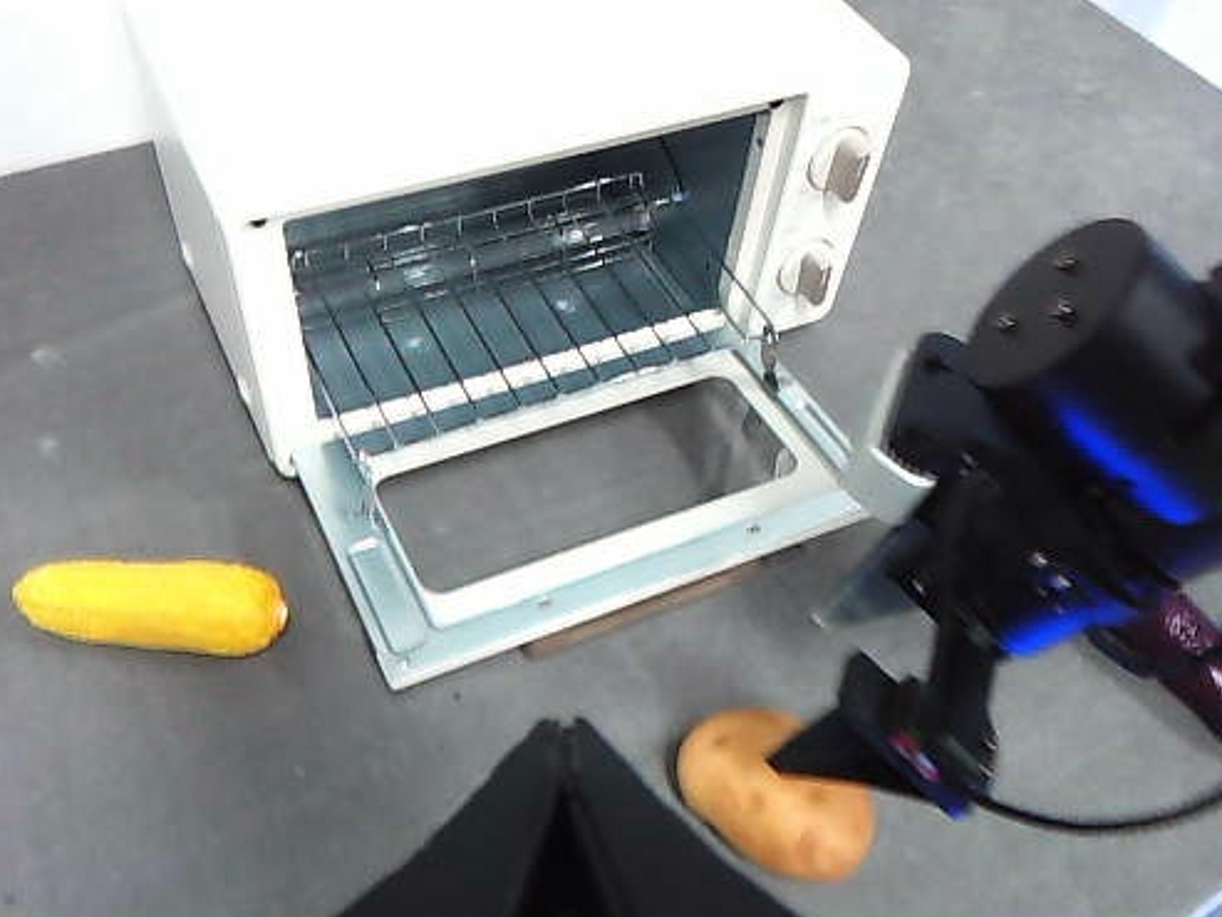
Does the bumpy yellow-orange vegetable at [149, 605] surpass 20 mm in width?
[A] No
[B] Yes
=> B
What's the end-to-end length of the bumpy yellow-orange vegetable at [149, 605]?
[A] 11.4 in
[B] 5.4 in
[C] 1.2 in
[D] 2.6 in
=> B
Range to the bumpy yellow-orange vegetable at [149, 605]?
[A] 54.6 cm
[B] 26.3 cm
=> A
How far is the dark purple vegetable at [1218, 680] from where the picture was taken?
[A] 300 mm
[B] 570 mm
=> B
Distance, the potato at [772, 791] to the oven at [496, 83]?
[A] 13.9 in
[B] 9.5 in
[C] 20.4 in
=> A
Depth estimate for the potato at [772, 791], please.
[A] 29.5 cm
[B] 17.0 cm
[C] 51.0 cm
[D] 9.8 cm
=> C
